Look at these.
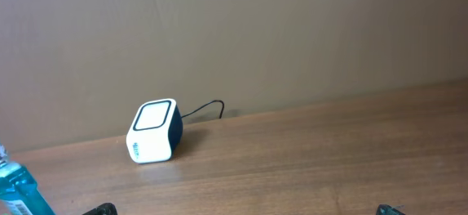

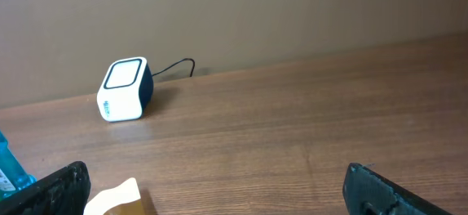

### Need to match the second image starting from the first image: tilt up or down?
down

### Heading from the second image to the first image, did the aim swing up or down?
up

